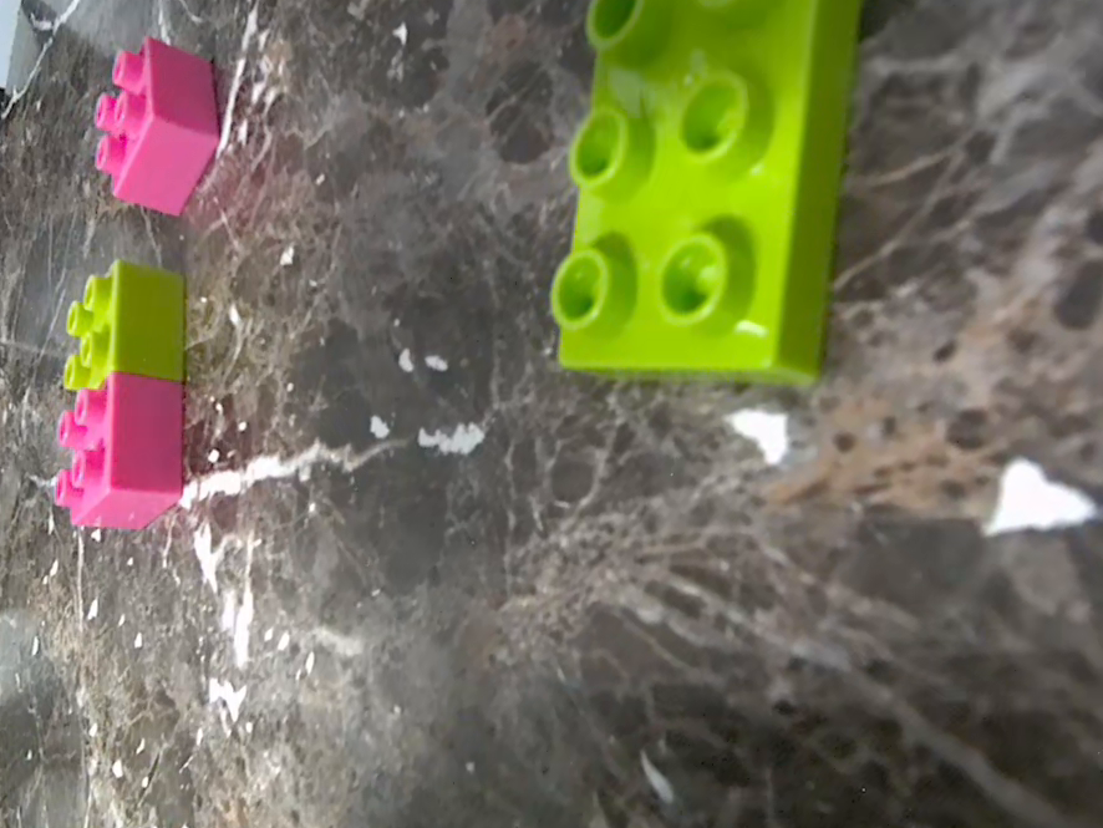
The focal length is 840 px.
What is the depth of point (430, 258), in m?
0.150
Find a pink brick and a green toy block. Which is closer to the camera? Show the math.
Pink brick: at (158, 125), depth ≈ 22.9 cm
Green toy block: at (722, 20), depth ≈ 9.1 cm
Comparison: 9.1 < 22.9
Closer: green toy block
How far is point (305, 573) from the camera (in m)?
0.169
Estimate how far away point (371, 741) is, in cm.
14.4
